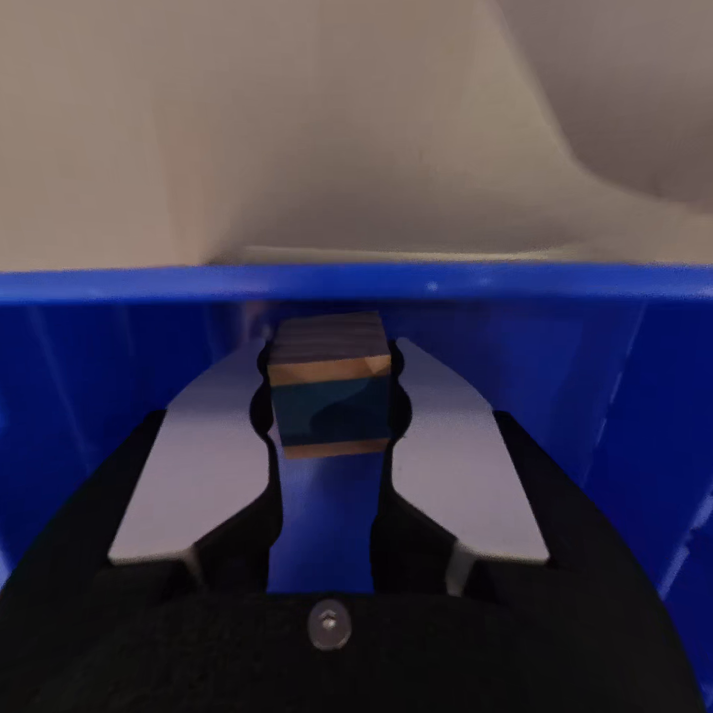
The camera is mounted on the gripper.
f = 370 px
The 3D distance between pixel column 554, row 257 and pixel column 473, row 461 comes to 11 centimeters.
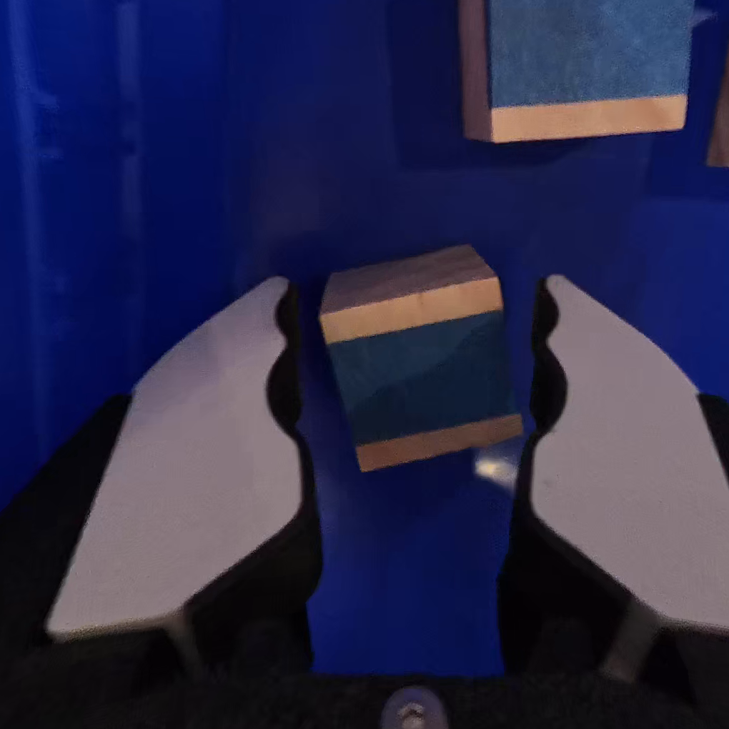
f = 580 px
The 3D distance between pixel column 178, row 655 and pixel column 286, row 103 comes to 12 centimeters.
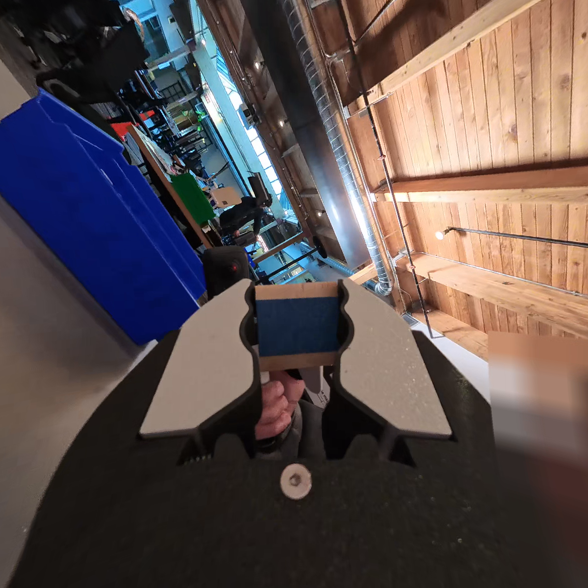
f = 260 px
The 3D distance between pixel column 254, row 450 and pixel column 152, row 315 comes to 21 centimeters.
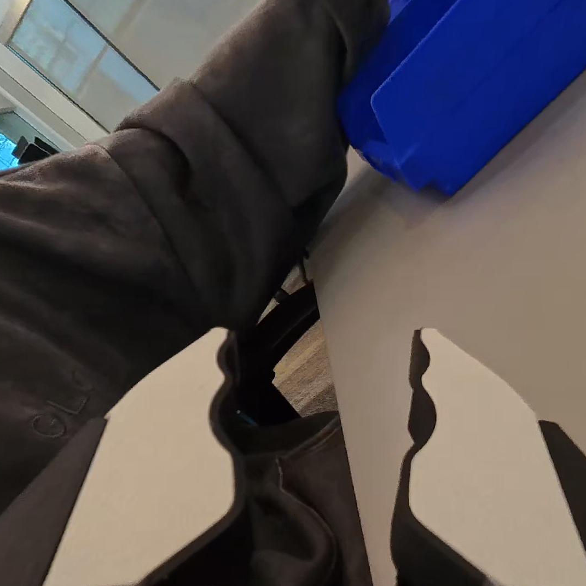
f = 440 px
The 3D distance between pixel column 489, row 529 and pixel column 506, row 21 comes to 36 centimeters.
